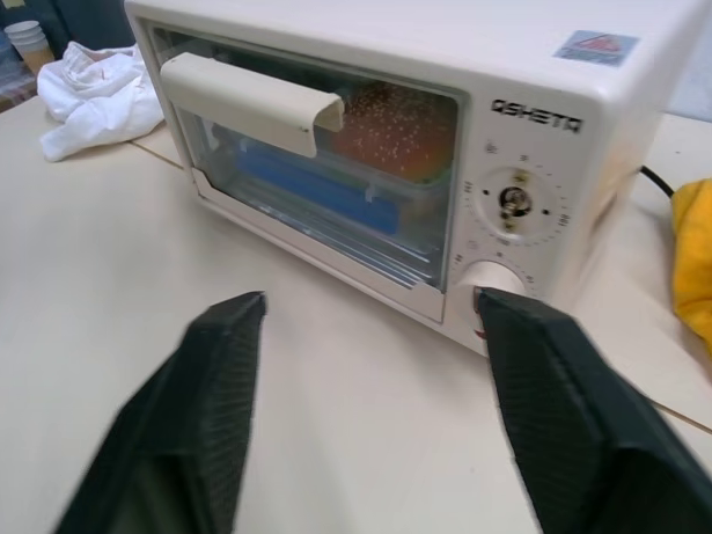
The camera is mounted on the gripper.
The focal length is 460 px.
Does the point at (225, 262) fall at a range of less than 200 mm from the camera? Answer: No.
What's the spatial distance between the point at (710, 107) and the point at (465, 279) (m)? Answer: The distance is about 0.39 m.
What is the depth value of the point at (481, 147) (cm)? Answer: Somewhere near 19 cm.
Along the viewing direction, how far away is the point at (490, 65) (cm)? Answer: Looks like 17 cm.
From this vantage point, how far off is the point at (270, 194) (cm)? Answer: I'd estimate 35 cm.
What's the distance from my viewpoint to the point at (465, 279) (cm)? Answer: Roughly 23 cm from the viewpoint.
